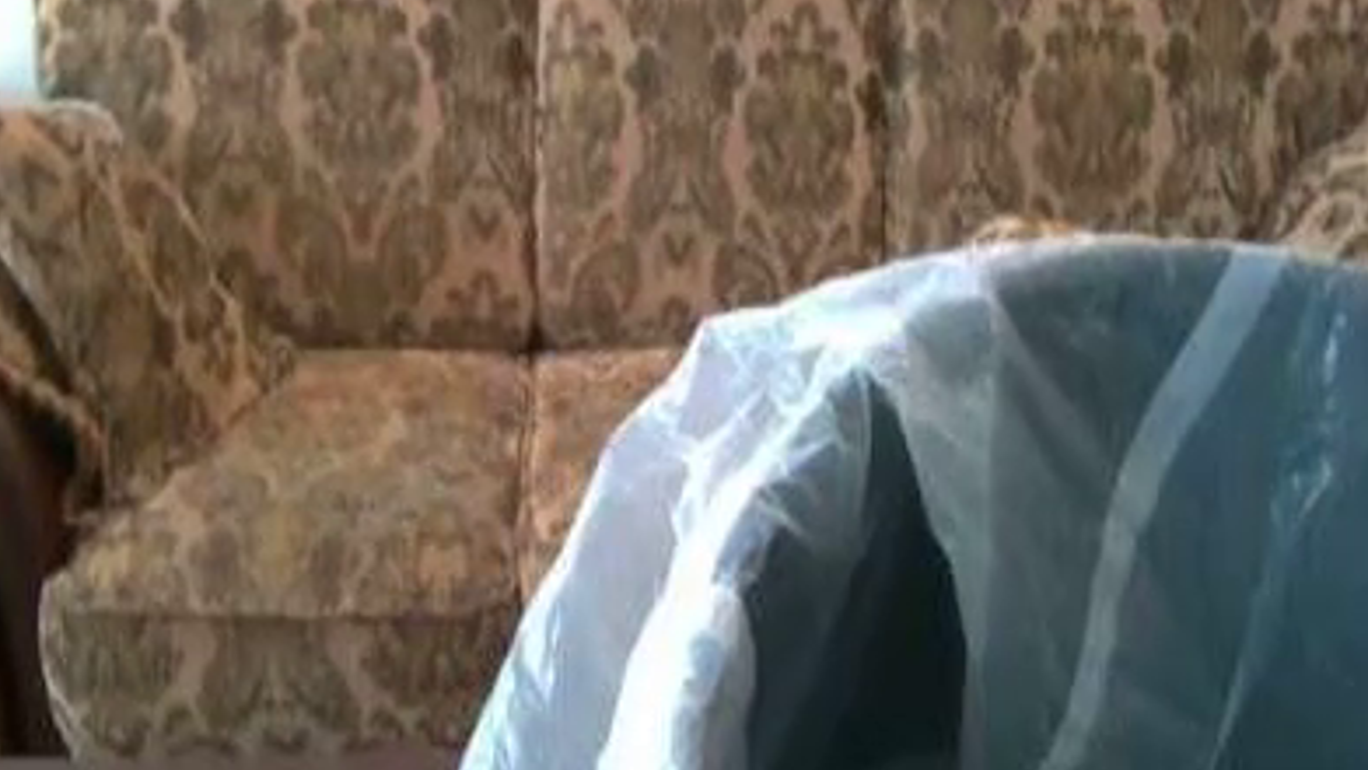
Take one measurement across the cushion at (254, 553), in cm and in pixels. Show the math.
Physical size ≈ 49.1 cm
Edges: (75, 553), (512, 553)
Size in the image = 512 − 75 = 437 px
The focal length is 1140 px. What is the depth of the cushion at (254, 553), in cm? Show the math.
Depth = focal length × physical size ÷ size in the image = 1140 × 49.1 ÷ 437 = 128.1 cm
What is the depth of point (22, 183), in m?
1.282
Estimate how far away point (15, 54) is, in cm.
198.4
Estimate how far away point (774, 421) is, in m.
0.238
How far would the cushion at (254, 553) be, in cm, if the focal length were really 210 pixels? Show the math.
Depth = focal length × physical size ÷ size in the image = 210 × 49.1 ÷ 437 = 23.6 cm
